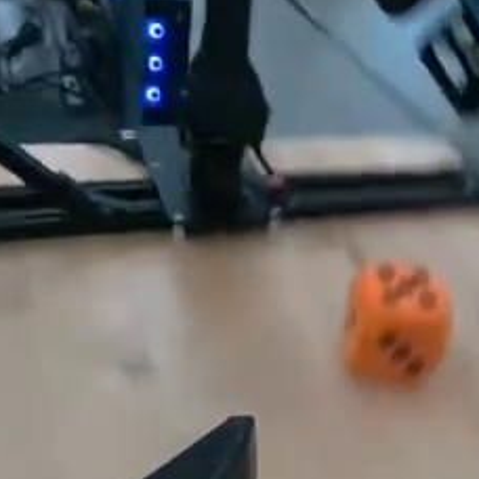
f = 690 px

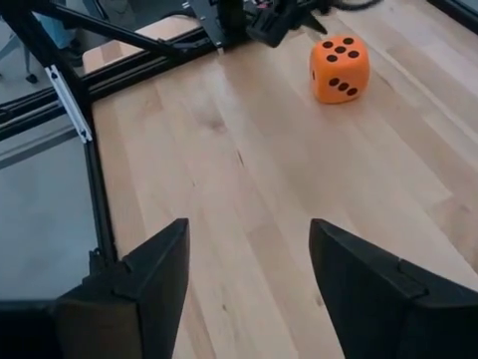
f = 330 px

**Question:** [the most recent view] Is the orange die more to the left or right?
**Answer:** Right

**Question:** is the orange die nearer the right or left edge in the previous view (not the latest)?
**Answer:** Right

